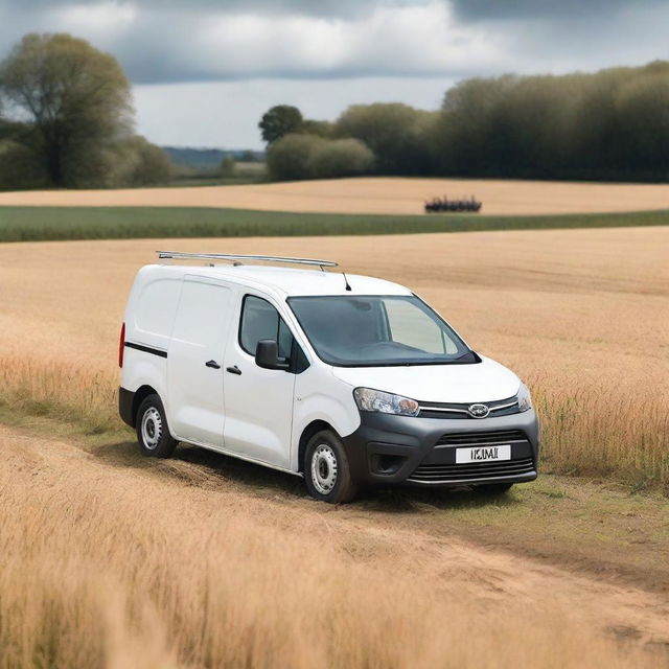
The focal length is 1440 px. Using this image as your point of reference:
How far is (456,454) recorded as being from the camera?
10.3 metres

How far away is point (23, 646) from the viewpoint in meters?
5.32

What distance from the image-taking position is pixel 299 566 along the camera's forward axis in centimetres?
627

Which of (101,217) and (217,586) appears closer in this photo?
(217,586)

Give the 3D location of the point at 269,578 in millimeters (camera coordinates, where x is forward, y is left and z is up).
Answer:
(6000, 272, -1016)

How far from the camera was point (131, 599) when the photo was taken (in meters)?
5.83

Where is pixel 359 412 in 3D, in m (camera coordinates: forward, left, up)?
(10.36, -0.18, -0.56)

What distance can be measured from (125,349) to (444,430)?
4.23m

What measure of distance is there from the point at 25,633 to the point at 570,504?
6.16 meters

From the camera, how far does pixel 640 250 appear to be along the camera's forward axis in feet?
159

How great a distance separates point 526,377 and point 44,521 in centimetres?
944

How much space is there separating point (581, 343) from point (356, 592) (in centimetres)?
1826

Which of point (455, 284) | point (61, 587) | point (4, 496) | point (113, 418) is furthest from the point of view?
point (455, 284)

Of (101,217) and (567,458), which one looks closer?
(567,458)

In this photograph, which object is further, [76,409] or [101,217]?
[101,217]

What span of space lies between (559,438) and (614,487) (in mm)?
1207

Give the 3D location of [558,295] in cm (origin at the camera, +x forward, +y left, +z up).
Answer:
(3403, -530, 93)

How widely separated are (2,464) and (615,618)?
4.51 meters

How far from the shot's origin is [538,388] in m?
14.9

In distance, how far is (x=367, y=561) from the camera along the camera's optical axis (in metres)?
8.00

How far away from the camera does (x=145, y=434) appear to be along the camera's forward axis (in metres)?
13.1

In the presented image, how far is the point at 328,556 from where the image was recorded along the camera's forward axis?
22.1ft

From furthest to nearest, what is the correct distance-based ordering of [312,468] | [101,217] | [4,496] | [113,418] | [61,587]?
[101,217], [113,418], [312,468], [4,496], [61,587]
